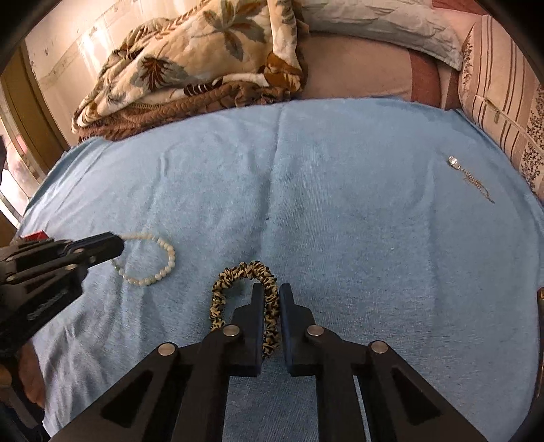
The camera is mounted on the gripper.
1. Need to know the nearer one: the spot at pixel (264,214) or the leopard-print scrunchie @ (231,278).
the leopard-print scrunchie @ (231,278)
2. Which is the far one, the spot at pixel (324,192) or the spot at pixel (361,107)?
the spot at pixel (361,107)
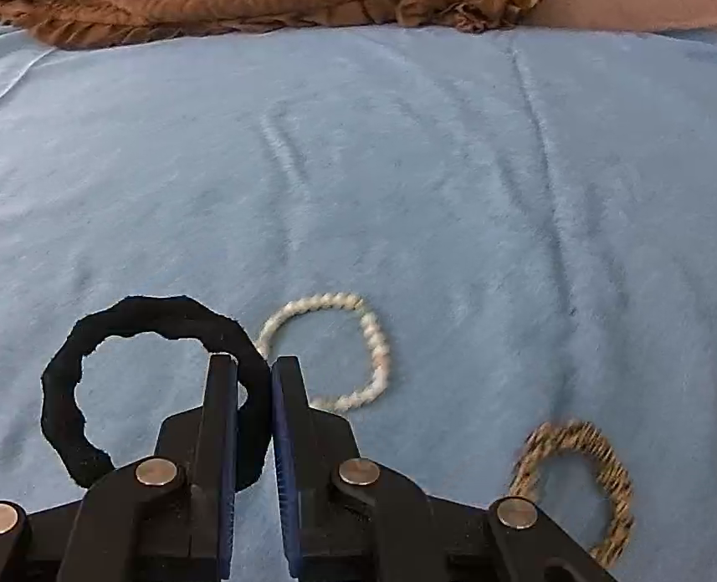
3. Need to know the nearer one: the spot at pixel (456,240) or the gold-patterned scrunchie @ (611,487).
the gold-patterned scrunchie @ (611,487)
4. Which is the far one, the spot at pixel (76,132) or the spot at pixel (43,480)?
the spot at pixel (76,132)
